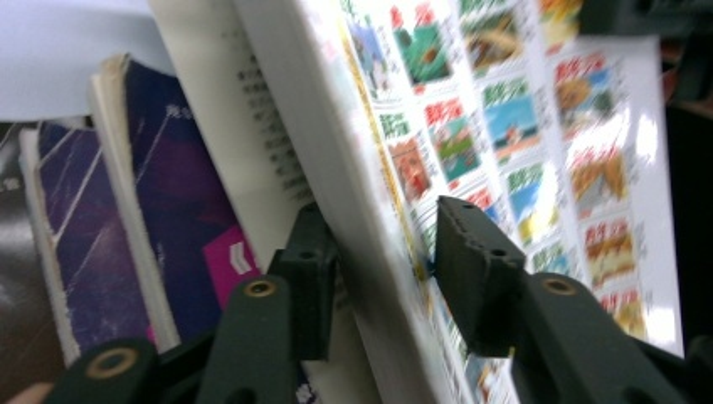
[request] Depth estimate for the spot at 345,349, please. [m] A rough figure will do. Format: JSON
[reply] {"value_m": 0.10}
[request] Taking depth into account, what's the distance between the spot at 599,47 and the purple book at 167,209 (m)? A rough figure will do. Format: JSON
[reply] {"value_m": 0.19}
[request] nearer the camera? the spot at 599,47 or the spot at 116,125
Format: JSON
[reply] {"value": "spot at 116,125"}
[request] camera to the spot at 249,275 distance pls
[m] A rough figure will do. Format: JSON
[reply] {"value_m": 0.11}
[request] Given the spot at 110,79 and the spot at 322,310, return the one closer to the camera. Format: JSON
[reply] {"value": "spot at 322,310"}
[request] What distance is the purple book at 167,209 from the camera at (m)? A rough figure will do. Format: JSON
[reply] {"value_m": 0.10}
